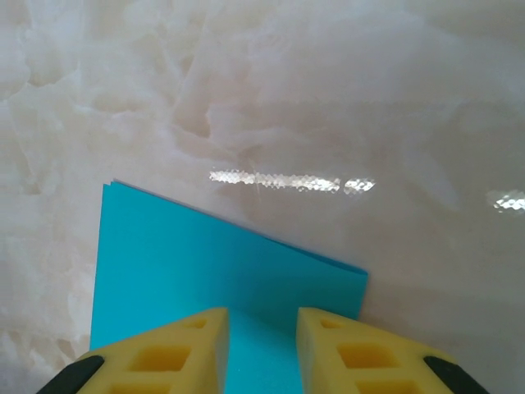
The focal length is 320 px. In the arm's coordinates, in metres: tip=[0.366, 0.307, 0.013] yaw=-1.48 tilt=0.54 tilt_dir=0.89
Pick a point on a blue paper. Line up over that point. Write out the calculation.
Blue paper: at (174, 262)
Where the gripper would land: (269, 318)
Offset right in the picture ≈ -0.034 m
Offset up in the picture ≈ 0.014 m
Picture right, in the arm's axes = (cos(yaw), sin(yaw)) = (cos(-1.48), sin(-1.48)) = (0.091, -0.996)
Picture up, in the arm's axes = (-sin(yaw), cos(yaw)) = (0.996, 0.091)
Move = offset right * picture right + offset up * picture up = -0.034 * (0.091, -0.996) + 0.014 * (0.996, 0.091) = (0.011, 0.035) m
New position = tip + move = (0.366, 0.307) + (0.011, 0.035) = (0.377, 0.342) m
Distance to move = sqrt(0.011^2 + 0.035^2) = 0.037 m
Already lined up (within 0.02 m)? 0.037 >= 0.02, so no
